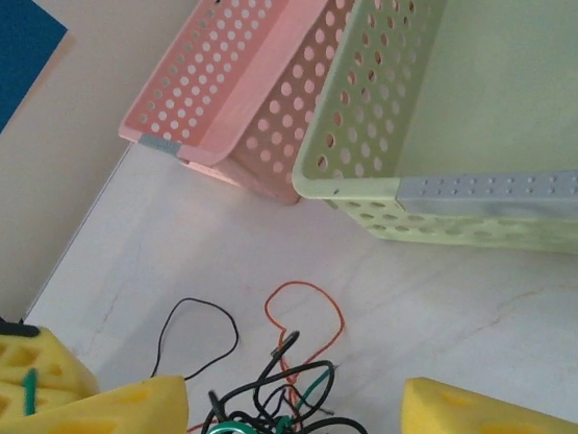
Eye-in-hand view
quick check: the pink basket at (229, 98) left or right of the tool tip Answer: left
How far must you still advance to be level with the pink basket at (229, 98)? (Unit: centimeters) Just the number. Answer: 41.9
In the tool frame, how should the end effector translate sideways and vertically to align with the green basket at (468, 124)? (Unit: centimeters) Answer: 11.0 to the right, 2.7 up
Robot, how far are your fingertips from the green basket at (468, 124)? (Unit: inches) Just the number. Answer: 9.0
